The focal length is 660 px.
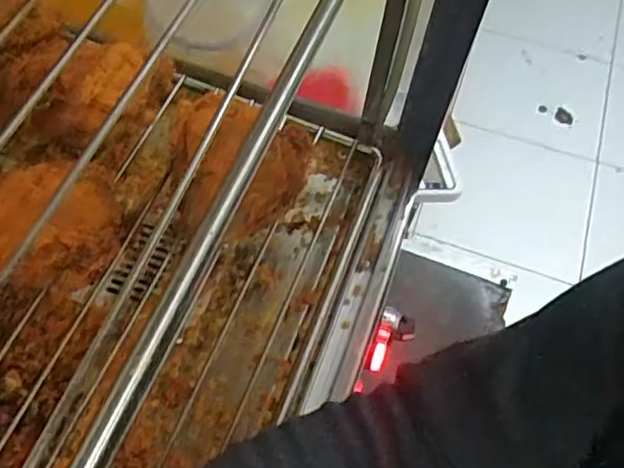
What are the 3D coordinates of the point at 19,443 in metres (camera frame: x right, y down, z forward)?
(-0.159, 0.114, 0.352)

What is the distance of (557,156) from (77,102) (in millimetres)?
1634

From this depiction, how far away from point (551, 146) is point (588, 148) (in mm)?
115

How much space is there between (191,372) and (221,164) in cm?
12.1

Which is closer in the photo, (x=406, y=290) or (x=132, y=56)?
(x=132, y=56)

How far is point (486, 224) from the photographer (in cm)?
171.9

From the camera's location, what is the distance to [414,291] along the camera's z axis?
0.58 meters

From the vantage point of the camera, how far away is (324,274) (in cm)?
42.3

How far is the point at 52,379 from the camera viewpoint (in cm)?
37.0

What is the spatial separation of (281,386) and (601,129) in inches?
67.52

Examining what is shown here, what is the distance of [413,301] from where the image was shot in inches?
22.62

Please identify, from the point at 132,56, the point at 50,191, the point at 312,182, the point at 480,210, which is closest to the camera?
the point at 50,191

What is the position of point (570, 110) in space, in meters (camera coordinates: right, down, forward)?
(0.711, -0.338, 1.866)

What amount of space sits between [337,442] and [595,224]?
1.80 metres

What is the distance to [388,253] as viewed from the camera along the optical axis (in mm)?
427

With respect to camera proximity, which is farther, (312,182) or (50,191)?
(312,182)

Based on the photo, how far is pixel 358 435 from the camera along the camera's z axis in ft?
0.84

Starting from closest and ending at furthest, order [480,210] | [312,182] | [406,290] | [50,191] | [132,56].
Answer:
[50,191], [132,56], [312,182], [406,290], [480,210]

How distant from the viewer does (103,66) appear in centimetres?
38.3

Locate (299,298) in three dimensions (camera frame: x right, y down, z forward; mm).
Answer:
(-8, 40, 413)

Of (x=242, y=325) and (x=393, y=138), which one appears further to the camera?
(x=393, y=138)

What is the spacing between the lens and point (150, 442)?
357mm

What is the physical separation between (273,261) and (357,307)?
0.199 feet
